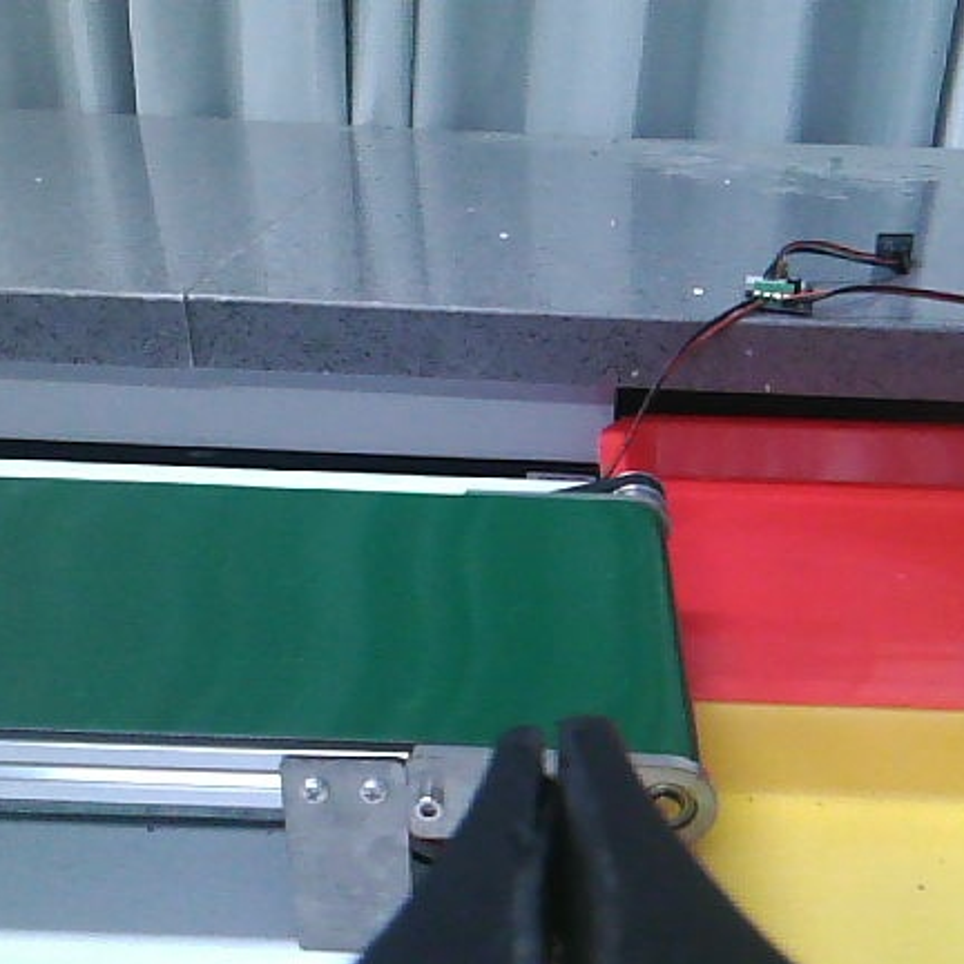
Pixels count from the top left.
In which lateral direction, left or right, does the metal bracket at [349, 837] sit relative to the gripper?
Left!

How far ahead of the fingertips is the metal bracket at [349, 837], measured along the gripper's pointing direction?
Around 0.150 metres to go.

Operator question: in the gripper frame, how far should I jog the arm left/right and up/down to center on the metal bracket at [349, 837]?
It's 0.057 metres to the left and 0.117 metres down in the gripper's frame.

